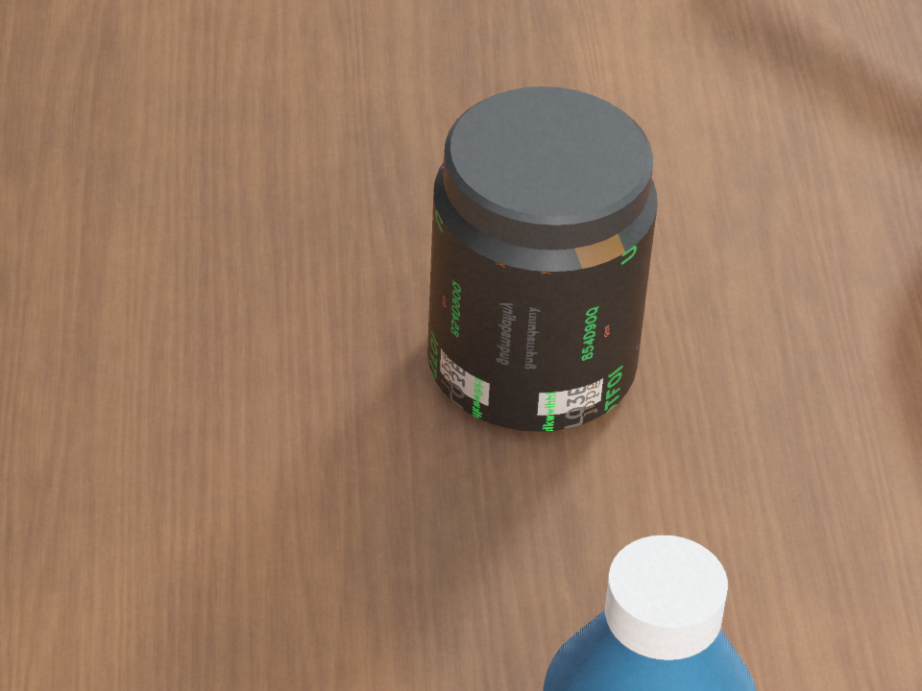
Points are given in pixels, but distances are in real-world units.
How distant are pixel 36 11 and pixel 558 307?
0.322 m

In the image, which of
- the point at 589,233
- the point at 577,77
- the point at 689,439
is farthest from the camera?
the point at 577,77

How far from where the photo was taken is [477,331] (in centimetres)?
85.0

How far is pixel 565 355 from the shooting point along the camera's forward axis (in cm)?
84.9

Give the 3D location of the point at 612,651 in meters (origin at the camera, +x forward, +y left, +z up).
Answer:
(0.638, -0.039, -0.078)

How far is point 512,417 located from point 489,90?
193 mm

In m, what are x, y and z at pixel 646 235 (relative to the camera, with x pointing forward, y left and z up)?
(0.836, -0.062, 0.037)

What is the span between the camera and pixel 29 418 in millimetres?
879

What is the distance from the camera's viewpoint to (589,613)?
82.6 cm

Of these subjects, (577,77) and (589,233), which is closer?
(589,233)

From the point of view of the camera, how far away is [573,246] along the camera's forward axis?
817mm

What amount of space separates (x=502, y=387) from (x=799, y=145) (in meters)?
0.205

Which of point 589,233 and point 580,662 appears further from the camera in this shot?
point 589,233

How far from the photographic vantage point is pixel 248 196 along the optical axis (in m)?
0.965

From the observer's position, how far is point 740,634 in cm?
82.2

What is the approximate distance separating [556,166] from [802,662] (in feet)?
0.597

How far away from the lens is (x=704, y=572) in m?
0.631
